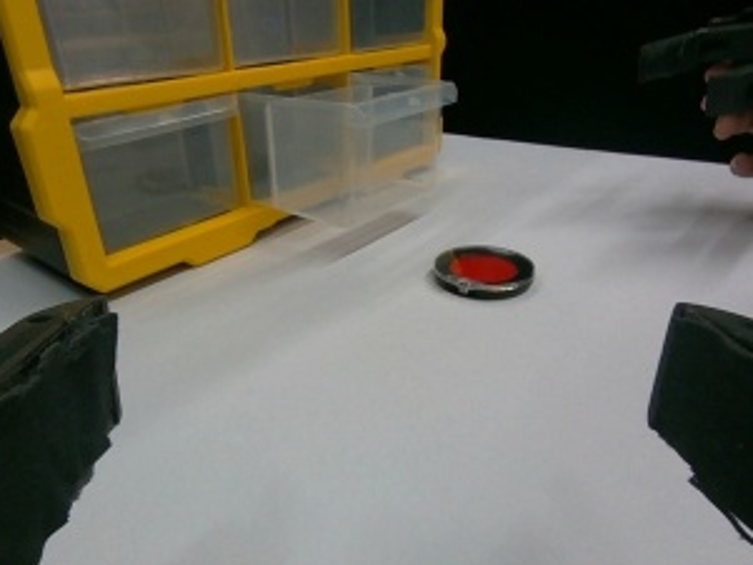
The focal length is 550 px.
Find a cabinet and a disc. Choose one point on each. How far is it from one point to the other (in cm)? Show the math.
Cabinet: at (181, 138), depth: about 35.0 cm
Disc: at (484, 273), depth: about 33.2 cm
Offset across the image: about 20.9 cm
Depth offset = 35.0 - 33.2 = 1.8 cm
Distance = sqrt(offset across the image^2 + depth offset^2) = sqrt(20.9^2 + 1.8^2) = 21.0 cm
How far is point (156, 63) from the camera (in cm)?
32.7
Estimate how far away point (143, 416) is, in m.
0.24
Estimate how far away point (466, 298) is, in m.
0.32
